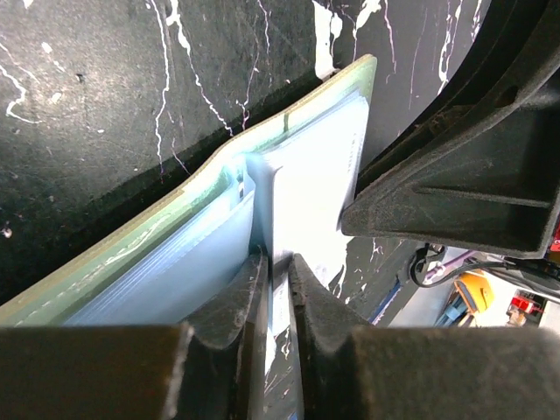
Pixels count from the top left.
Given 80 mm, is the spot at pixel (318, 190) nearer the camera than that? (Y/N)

N

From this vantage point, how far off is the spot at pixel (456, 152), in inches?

Around 5.7 in.

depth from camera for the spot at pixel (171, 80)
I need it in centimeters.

Around 9.4 cm.

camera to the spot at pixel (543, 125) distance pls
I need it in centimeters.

I'd say 13.5 cm.

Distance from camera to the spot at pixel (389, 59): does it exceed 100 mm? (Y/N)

Y

